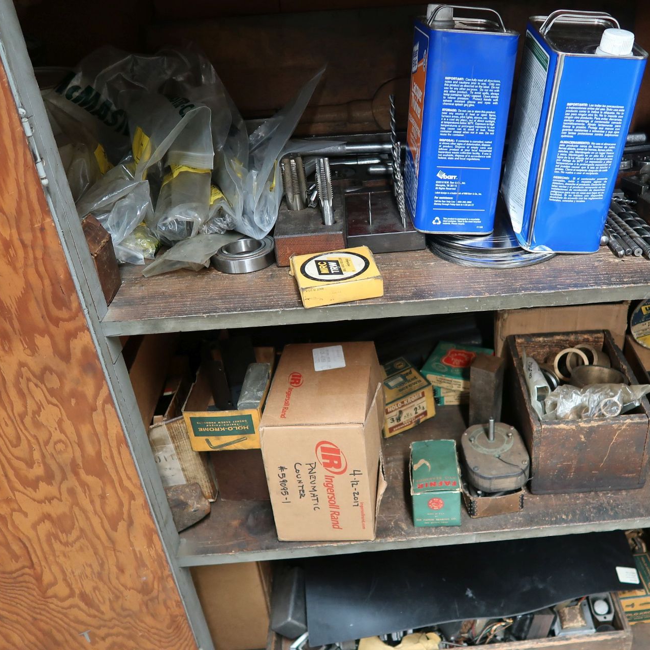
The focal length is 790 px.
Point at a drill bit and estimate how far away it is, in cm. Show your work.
Pixel: (396, 163)
Edges: (390, 95), (403, 228)
Apparent span = √((403 - 390)² + (228 - 95)²) = 134 px
True span ≈ 15.8 cm
Depth = focal length · true span / apparent span = 790 · 15.8 / 134 = 93.1 cm
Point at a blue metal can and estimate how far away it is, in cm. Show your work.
Pixel: (569, 129)
Edges: (550, 250), (588, 11)
Apparent span = √((588 - 550)² + (250 - 11)²) = 242 px
True span ≈ 24.4 cm
Depth = focal length · true span / apparent span = 790 · 24.4 / 242 = 79.7 cm
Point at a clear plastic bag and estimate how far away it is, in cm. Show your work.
Pixel: (150, 144)
Edges: (91, 55), (214, 230)
Apparent span = √((214 - 91)² + (230 - 55)²) = 214 px
True span ≈ 25.0 cm
Depth = focal length · true span / apparent span = 790 · 25.0 / 214 = 92.3 cm
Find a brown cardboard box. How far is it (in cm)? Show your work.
Pixel: (324, 442)
Edges: (320, 539), (328, 344)
Apparent span = √((328 - 320)² + (539 - 344)²) = 195 px
True span ≈ 22.1 cm
Depth = focal length · true span / apparent span = 790 · 22.1 / 195 = 89.5 cm
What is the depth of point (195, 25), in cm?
106.1
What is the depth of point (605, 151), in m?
0.797
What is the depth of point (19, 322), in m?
0.755
